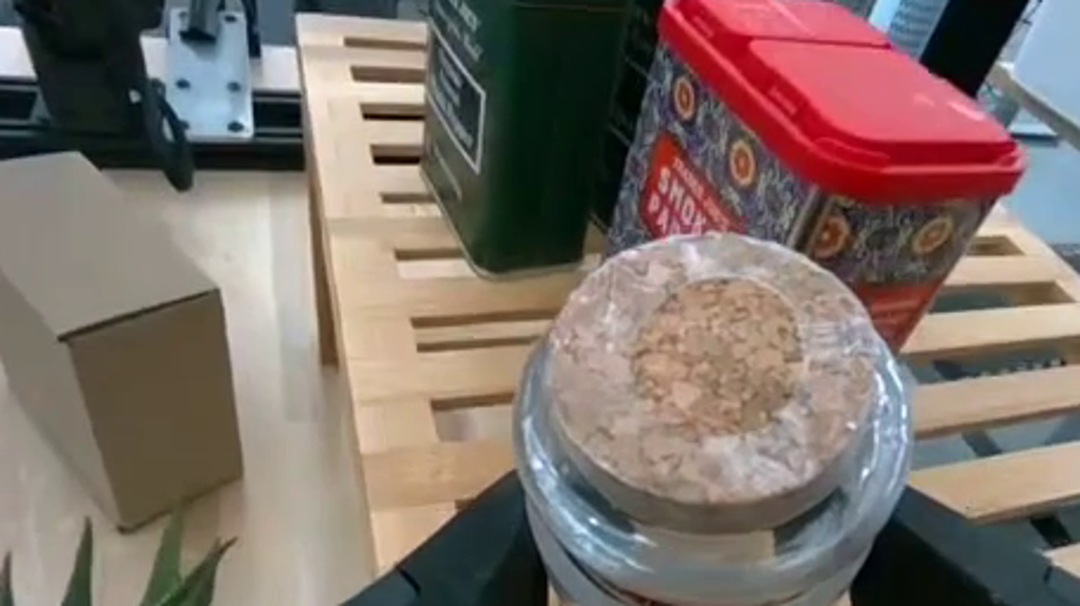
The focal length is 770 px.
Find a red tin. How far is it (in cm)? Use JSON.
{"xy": [815, 162], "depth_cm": 11.8}
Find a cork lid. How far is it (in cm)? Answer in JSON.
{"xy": [714, 363], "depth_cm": 7.2}
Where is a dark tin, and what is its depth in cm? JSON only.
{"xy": [519, 102], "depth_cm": 16.9}
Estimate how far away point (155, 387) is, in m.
0.276
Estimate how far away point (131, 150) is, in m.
0.469
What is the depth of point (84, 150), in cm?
46.2
